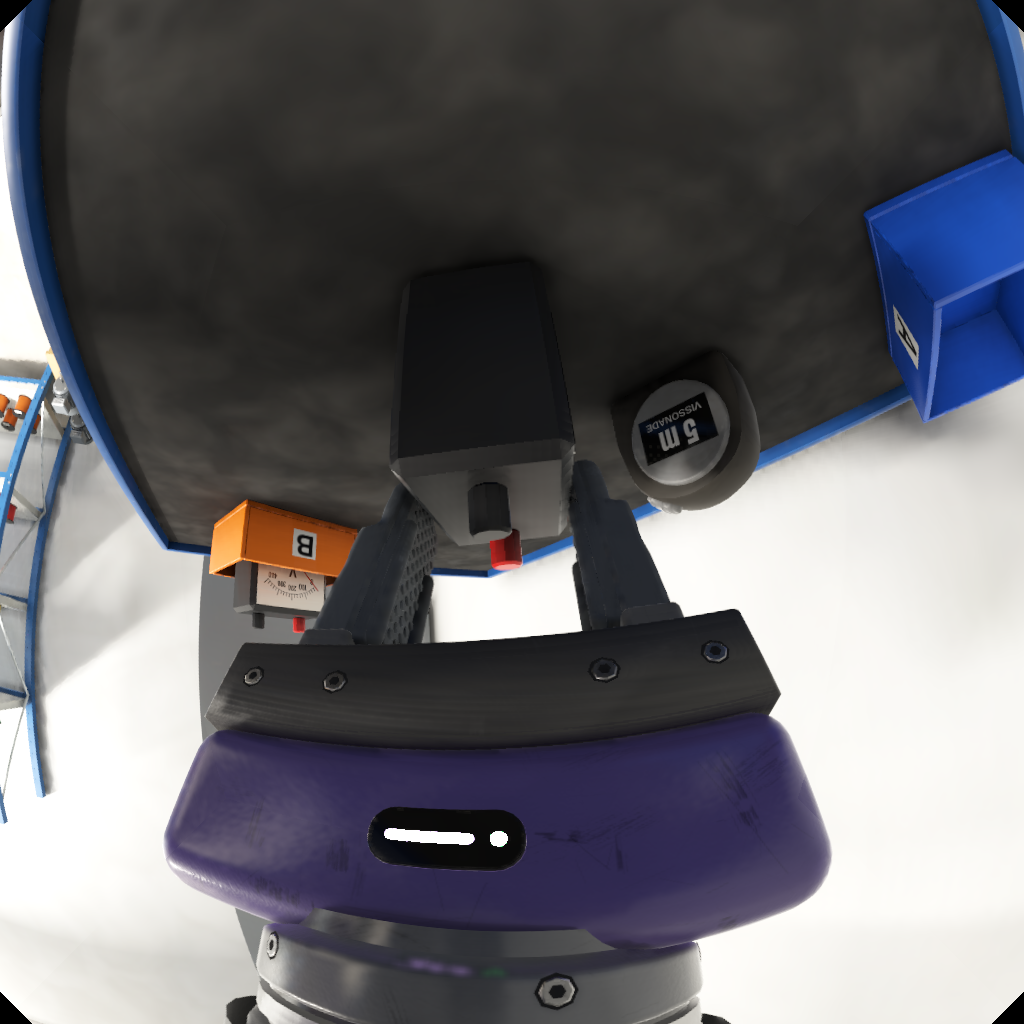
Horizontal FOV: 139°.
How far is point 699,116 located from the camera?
0.075 m

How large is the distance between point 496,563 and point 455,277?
0.103 metres

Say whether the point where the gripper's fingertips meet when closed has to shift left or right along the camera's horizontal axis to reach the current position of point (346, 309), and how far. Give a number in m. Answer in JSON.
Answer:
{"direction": "left", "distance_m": 0.060}

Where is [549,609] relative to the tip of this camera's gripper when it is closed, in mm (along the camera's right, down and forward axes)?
(54, 130, 387)

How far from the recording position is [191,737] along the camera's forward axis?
1265mm

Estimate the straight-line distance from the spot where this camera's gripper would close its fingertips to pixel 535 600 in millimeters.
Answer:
434

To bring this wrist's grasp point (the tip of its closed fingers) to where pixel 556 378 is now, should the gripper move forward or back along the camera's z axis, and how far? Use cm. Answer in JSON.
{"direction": "back", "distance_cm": 4.1}

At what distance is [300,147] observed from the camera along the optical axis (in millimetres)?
77

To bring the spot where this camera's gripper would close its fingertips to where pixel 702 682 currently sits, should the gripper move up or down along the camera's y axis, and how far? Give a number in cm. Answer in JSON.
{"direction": "down", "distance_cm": 2.8}

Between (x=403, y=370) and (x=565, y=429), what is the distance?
51mm

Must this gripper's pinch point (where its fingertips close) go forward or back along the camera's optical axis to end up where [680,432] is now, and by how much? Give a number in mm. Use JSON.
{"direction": "forward", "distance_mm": 32}

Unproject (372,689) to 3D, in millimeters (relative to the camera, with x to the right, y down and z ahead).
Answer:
(-22, 28, 60)

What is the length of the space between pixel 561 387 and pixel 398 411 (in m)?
0.046

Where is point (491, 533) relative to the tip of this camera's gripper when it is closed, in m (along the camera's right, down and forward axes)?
(-0.001, 0.009, -0.039)

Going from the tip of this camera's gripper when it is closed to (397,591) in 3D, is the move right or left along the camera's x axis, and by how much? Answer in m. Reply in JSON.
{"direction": "left", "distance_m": 0.024}

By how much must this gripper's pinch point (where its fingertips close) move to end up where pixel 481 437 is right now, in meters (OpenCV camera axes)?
(-0.003, -0.016, -0.047)

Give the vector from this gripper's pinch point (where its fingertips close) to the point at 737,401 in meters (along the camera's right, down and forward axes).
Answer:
(0.107, -0.047, 0.015)

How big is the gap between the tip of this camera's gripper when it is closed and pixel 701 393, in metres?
0.110

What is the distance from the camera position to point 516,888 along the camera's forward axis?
0.107 ft

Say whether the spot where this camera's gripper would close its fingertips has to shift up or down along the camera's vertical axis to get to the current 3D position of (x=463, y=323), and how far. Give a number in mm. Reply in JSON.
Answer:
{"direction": "up", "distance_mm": 55}
